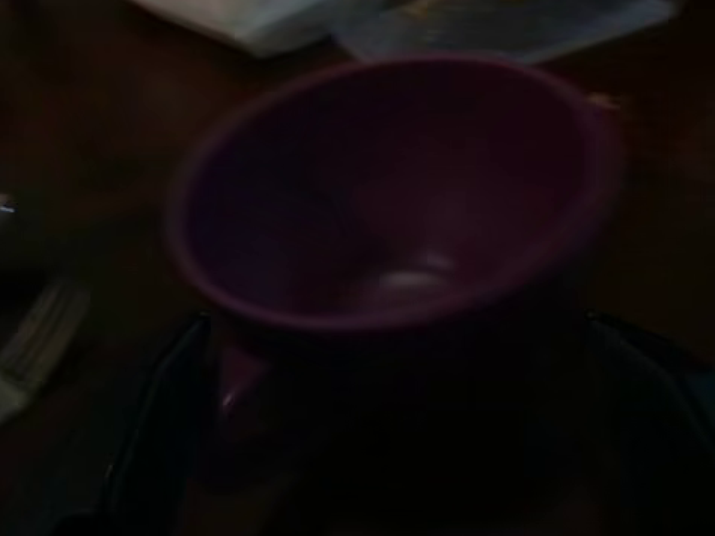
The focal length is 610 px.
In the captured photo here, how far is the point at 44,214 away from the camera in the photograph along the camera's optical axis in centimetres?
25.3

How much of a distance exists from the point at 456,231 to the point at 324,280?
4.2 centimetres

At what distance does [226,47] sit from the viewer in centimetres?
37.0

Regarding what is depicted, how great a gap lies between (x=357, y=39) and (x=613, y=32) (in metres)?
0.134

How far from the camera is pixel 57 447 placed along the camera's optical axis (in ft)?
0.273

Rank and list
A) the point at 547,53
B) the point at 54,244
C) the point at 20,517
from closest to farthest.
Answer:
the point at 20,517
the point at 54,244
the point at 547,53

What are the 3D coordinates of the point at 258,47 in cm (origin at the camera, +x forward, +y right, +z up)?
(32.4, -5.4, 11.9)

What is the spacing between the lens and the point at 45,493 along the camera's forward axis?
0.243ft

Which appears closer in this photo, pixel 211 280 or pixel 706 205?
pixel 211 280

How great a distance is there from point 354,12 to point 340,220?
0.734 ft

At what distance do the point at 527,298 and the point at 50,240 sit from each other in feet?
0.649

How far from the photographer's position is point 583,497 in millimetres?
134

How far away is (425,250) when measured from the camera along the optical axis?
18.6 cm

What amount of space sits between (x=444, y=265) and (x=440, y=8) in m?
0.235

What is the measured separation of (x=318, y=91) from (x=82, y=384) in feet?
0.358

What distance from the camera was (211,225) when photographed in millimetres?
149

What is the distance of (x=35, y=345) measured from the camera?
186mm

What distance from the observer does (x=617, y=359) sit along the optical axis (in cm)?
9.9

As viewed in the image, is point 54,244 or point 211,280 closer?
point 211,280

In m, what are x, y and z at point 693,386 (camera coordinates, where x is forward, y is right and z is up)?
(0.083, 0.044, -0.016)

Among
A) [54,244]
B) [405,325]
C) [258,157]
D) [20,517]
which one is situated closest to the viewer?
[20,517]

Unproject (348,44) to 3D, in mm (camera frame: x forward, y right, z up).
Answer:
(343, -5, 127)

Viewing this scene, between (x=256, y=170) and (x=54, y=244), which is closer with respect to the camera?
(x=256, y=170)
